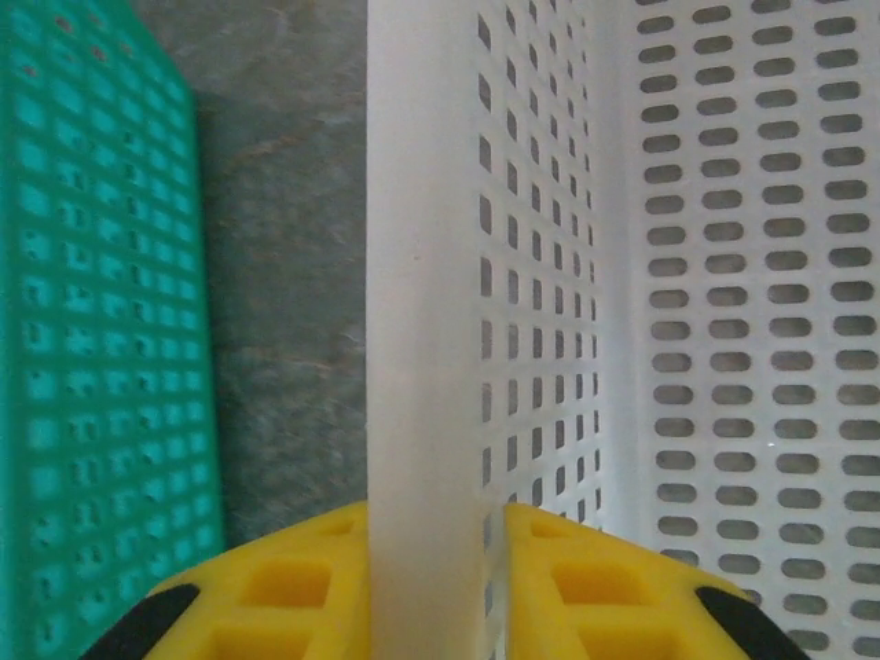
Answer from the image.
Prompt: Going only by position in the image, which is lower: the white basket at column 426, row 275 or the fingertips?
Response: the fingertips

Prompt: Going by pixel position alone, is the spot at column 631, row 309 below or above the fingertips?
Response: above

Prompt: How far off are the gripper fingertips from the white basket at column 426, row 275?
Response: 46 millimetres

